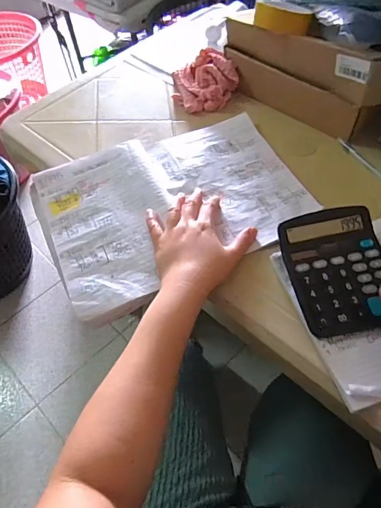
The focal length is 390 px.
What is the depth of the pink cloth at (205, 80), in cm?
68.6
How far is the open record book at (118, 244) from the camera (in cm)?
56.0
